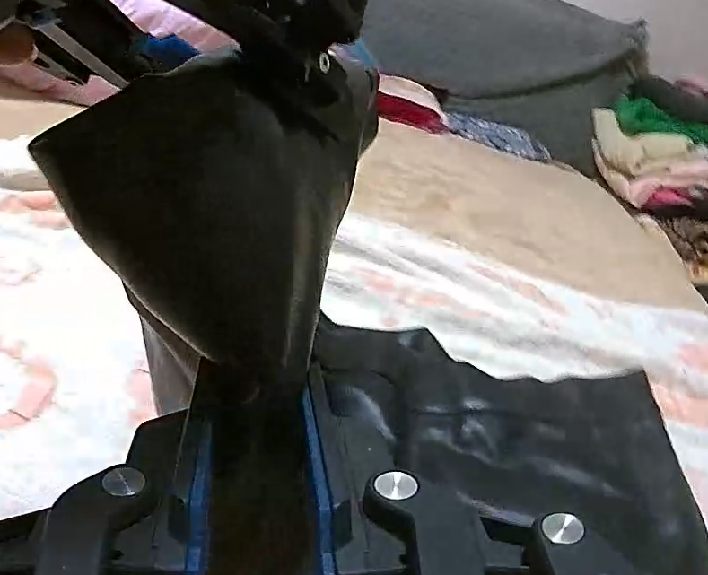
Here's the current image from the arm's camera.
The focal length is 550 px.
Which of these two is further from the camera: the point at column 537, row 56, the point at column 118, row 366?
point at column 537, row 56
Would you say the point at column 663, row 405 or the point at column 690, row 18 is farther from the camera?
point at column 690, row 18
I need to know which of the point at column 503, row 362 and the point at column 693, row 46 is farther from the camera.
point at column 693, row 46
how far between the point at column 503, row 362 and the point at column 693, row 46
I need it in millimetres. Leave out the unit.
2143
